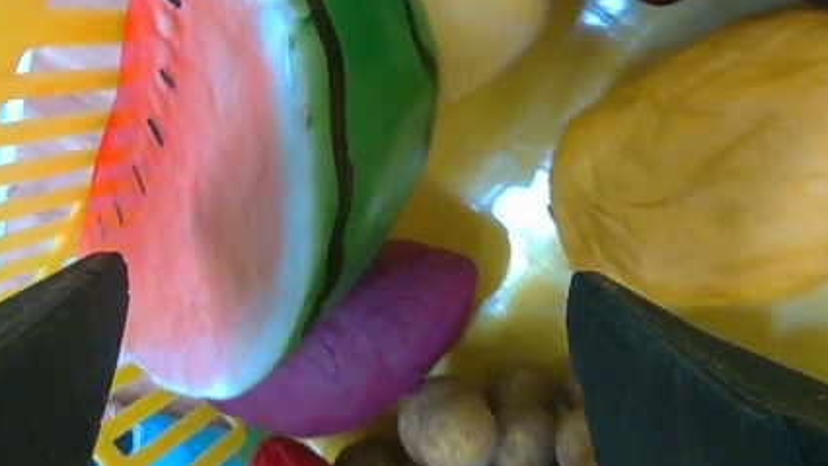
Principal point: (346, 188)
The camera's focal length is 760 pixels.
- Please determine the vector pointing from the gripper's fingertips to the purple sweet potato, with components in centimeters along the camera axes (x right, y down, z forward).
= 0.7, 2.6, 6.4
